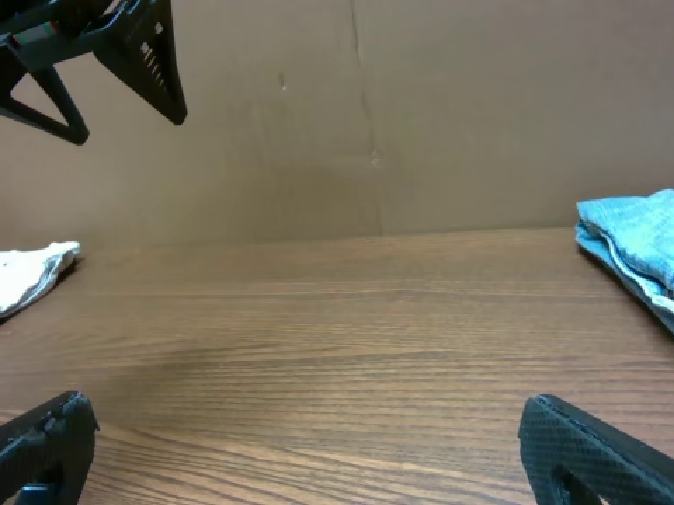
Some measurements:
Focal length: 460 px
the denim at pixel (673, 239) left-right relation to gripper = right
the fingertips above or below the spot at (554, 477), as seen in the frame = above
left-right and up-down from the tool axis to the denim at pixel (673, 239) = right by 30.3 centimeters, down by 7.6 centimeters
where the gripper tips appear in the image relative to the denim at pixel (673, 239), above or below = below
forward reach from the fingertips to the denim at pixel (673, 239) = 27.6 centimeters
